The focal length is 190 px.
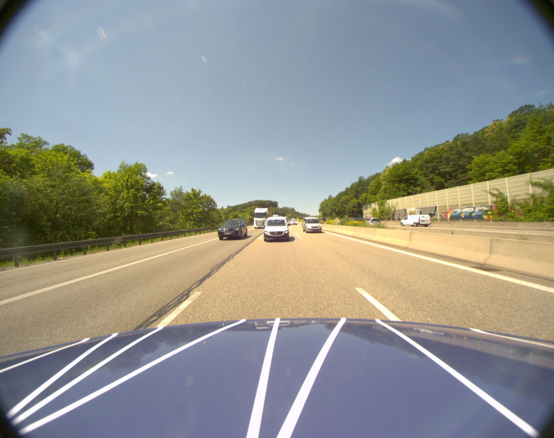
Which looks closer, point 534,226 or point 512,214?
point 534,226

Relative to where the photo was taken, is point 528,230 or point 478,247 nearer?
point 478,247

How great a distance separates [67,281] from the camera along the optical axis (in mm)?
5705

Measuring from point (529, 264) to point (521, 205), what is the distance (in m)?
26.0

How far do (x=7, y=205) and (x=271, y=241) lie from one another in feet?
60.3

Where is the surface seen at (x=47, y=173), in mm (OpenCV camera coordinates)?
(-21231, -4335, 17937)

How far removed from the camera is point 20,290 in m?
5.05

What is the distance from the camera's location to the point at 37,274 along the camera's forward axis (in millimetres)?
6765

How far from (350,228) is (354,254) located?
8948 mm

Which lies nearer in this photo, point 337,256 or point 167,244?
point 337,256

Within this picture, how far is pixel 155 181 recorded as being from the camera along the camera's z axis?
28.8m

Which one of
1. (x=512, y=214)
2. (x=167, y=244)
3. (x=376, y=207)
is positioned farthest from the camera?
(x=376, y=207)

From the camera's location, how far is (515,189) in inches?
850

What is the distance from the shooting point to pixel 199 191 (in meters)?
36.9

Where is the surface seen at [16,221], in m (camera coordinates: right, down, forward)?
(-19.59, 0.03, 14.57)

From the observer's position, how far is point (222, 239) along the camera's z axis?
16.0m

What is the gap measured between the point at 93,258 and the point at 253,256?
7.96 meters

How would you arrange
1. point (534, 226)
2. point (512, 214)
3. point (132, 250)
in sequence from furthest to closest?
point (512, 214)
point (534, 226)
point (132, 250)

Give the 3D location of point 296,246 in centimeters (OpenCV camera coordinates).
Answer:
(111, 155, 1184)

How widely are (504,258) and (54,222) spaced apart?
83.2 feet

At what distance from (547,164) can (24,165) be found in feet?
198

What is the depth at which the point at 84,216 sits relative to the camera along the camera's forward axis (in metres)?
15.7

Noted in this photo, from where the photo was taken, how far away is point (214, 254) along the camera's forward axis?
9.65 m
